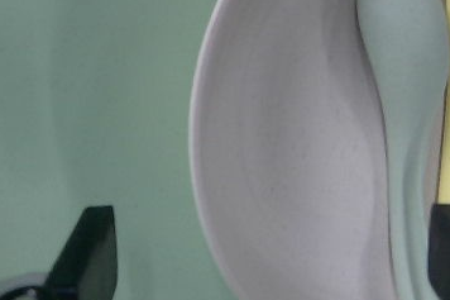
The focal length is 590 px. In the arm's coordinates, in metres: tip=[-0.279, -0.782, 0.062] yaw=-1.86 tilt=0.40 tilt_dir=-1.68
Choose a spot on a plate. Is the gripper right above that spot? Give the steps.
Plate: at (287, 133)
Going straight down, the gripper lands at: (222, 187)
Offset right in the image ≈ 0.026 m
Offset up in the image ≈ 0.016 m
Image right, in the arm's axes = (cos(yaw), sin(yaw)) = (cos(-1.86), sin(-1.86)) = (-0.285, -0.958)
Image up, in the arm's axes = (-sin(yaw), cos(yaw)) = (0.958, -0.285)
Move = offset right × image right + offset up × image up = 0.026 × (-0.285, -0.958) + 0.016 × (0.958, -0.285) = (0.008, -0.029) m
New position = tip + move = (-0.279, -0.782) + (0.008, -0.029) = (-0.271, -0.811) m
Distance to move = √(0.008² + (-0.029)²) = 0.030 m
Lined up (within 0.02 m)? 0.030 ≥ 0.02, so no
